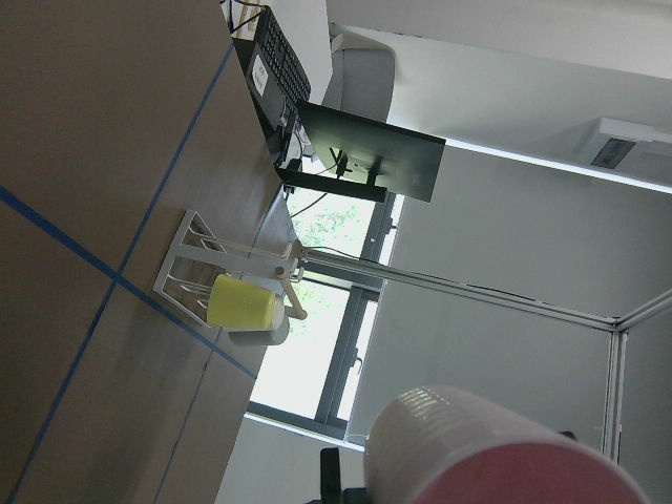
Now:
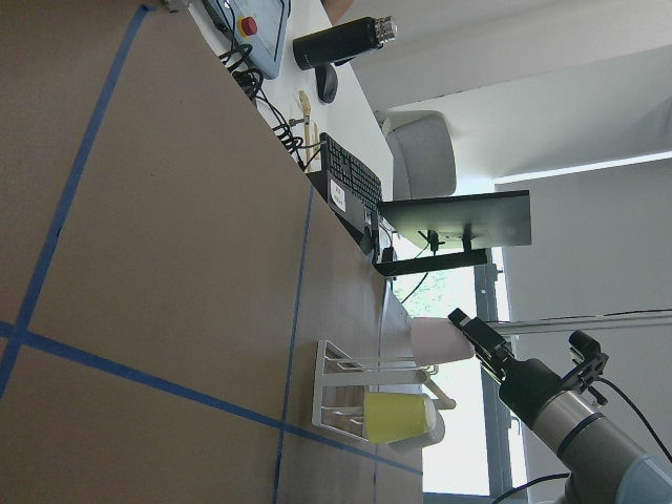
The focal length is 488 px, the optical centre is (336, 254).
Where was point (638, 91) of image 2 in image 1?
[572, 103]
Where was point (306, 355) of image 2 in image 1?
[168, 218]
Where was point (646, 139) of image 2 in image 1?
[561, 150]
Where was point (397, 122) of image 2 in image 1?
[349, 43]
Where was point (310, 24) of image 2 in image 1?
out of view
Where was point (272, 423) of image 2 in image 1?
[106, 271]
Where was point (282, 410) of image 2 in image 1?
[122, 261]
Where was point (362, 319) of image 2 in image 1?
[243, 211]
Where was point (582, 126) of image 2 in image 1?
[513, 116]
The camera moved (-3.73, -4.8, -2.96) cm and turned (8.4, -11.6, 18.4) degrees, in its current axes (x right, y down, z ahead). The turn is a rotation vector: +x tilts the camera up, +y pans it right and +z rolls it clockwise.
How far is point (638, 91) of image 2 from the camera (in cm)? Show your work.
In image 1: (572, 103)
Lens distortion: small
With the camera's turn undone = (572, 103) rotated by (-8.4, 11.6, -18.4) degrees = (636, 78)
Shift in y = 78 - 91 = -13 px
Pixels from centre = 78 - 254 = -176 px
Depth = (focal length × move down - pixels from centre × move ahead) / shift = (488 × (-4.8) - (-176) × (-2.96)) / (-13) = (-2342.4 - 520.96) / (-13) = -2863.36 / (-13) = 220.3 cm
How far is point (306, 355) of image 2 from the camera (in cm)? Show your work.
In image 1: (168, 218)
Lens distortion: small
With the camera's turn undone = (168, 218) rotated by (-8.4, 11.6, -18.4) degrees = (279, 326)
Shift in y = 326 - 355 = -29 px
Pixels from centre = 326 - 254 = 72 px
Depth = (focal length × move down - pixels from centre × move ahead) / shift = (488 × (-4.8) - 72 × (-2.96)) / (-29) = (-2342.4 - (-213.12)) / (-29) = -2129.28 / (-29) = 73.4 cm
